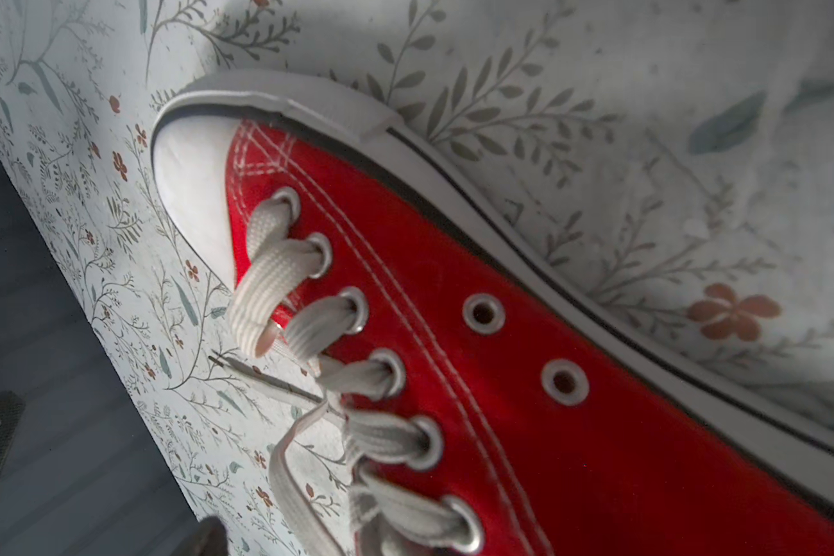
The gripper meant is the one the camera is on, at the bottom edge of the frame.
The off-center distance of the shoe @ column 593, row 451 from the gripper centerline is 40 mm right.
